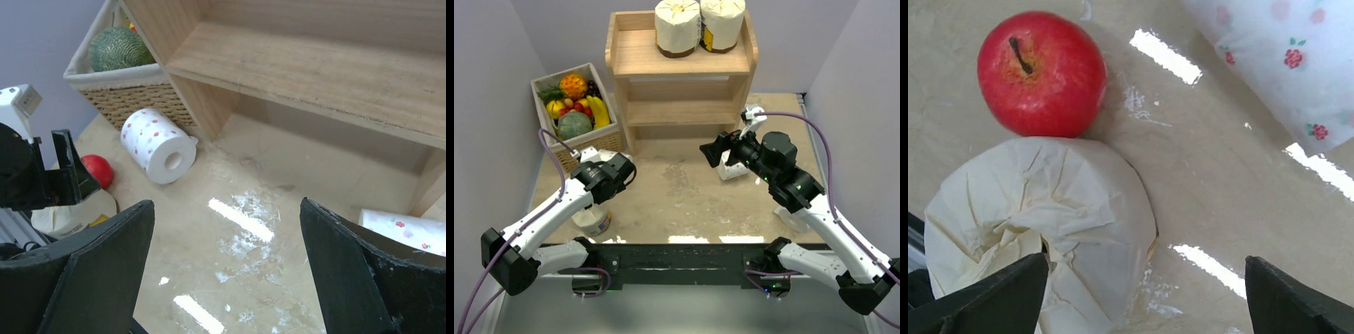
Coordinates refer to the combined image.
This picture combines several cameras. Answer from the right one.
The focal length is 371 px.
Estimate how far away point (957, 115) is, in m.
0.288
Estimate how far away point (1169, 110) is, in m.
0.272
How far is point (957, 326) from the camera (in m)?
0.085
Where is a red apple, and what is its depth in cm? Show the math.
Pixel: (1042, 72)
Edge pixels: (977, 74), (1106, 74)
Apparent span = 1106 − 977 = 129 px
Real span ≈ 7.6 cm
Distance = focal length × real span / apparent span = 371 × 7.6 / 129 = 21.9 cm
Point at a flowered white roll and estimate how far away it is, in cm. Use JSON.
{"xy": [1319, 43], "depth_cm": 16.7}
